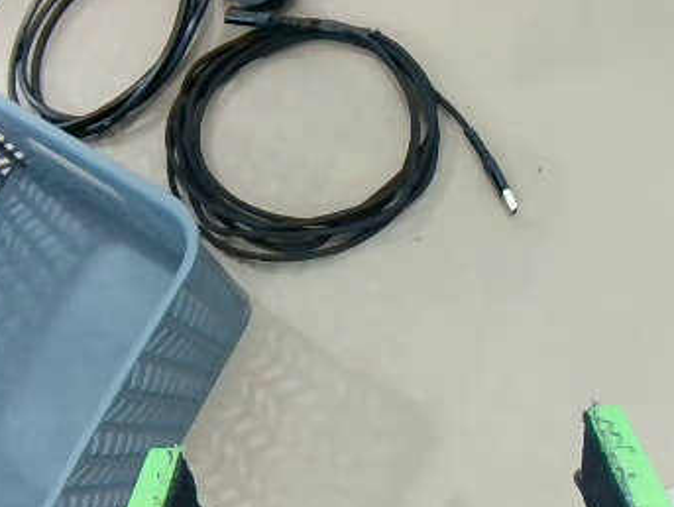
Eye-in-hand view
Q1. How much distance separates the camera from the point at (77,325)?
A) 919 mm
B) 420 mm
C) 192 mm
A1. B)

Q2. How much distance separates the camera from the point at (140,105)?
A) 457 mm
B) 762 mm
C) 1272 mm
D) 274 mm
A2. A)

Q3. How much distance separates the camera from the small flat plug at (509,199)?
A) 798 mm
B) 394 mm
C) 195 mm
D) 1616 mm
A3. B)

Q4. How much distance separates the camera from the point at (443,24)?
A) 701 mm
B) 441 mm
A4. B)

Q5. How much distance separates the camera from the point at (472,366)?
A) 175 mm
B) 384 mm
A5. B)

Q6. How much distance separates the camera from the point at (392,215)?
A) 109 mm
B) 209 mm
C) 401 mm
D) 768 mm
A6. C)

